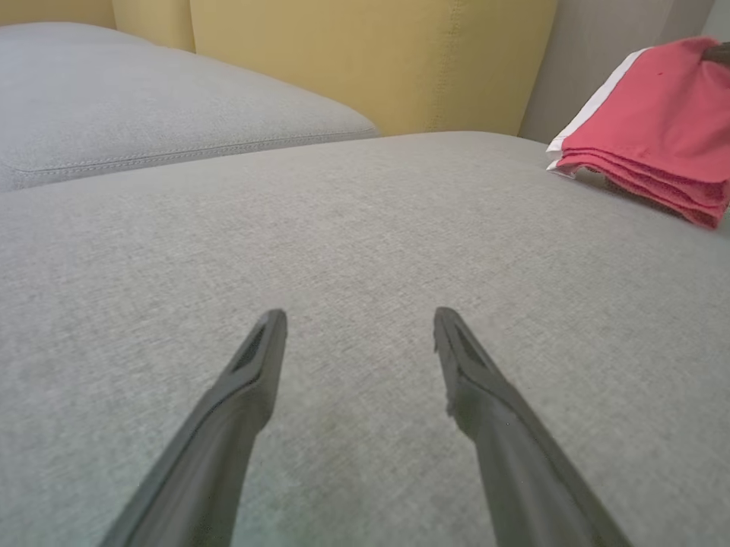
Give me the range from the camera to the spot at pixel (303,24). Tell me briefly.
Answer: Approximately 0.810 m.
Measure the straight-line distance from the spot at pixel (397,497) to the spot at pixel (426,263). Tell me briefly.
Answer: 0.113 m
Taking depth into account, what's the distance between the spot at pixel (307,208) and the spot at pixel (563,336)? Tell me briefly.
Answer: About 0.148 m.
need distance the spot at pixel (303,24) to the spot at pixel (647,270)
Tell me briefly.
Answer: About 0.852 m.
